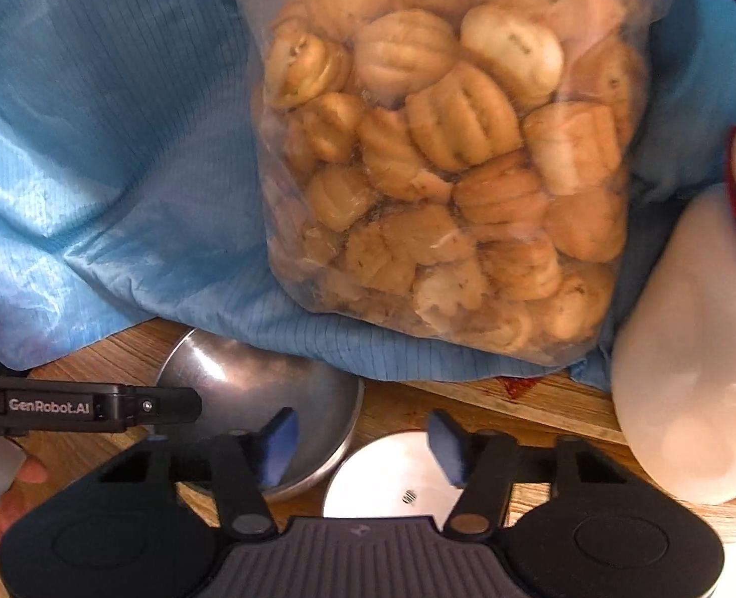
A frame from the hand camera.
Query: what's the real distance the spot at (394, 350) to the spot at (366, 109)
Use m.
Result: Roughly 0.110 meters.
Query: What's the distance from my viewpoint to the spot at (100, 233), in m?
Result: About 0.245 meters from the camera.
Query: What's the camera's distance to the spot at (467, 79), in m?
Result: Looks like 0.089 meters.
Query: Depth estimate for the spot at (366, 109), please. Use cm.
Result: I'd say 10.6 centimeters.
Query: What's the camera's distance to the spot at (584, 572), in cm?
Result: Approximately 3.6 centimeters.
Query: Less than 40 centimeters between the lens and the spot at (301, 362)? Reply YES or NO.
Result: YES.
